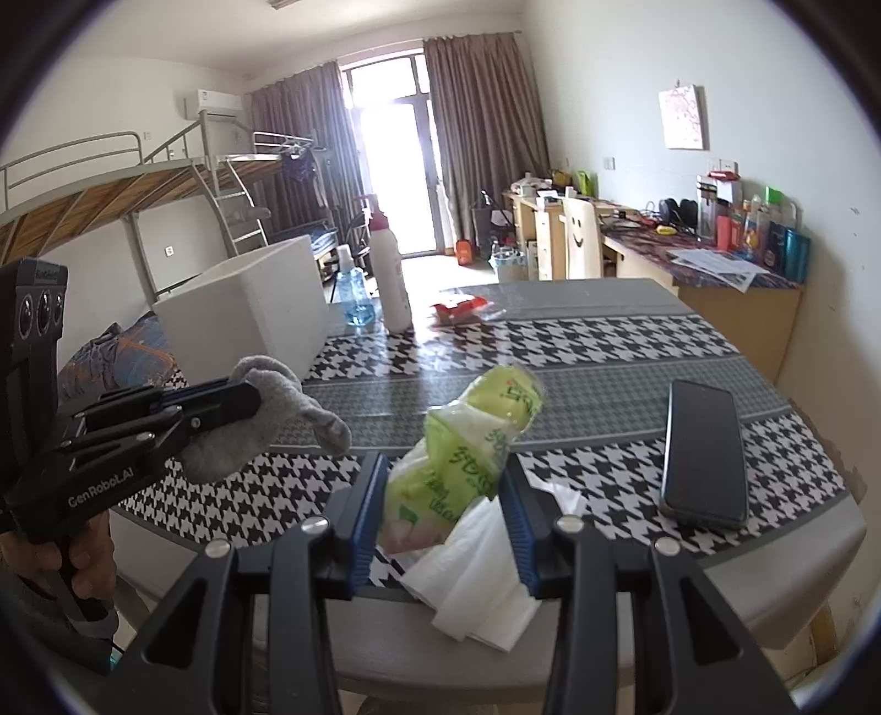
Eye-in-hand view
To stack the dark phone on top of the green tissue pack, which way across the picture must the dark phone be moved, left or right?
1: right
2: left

2

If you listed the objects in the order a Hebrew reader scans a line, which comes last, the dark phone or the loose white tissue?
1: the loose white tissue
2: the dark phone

1

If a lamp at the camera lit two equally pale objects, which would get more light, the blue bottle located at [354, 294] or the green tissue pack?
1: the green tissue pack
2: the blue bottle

1

